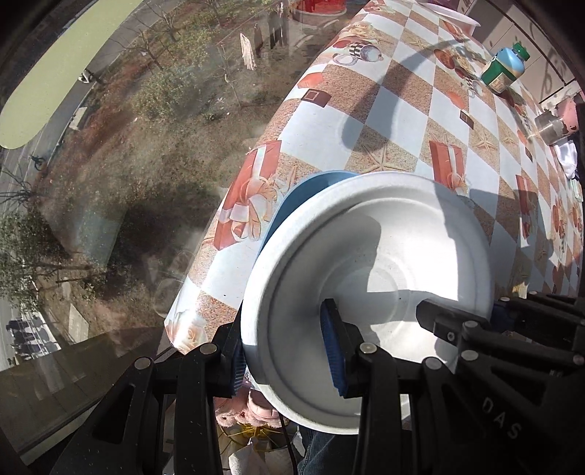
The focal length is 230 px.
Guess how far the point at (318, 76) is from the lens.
17.6 cm

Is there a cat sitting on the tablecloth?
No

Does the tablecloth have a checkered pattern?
Yes, it does

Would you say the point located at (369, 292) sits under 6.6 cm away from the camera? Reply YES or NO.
NO

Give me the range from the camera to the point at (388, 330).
12.6 cm

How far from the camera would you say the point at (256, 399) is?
43.8 cm

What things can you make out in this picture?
White bowl, black gripper, patterned tablecloth, blue dish, small bottle with a teal top

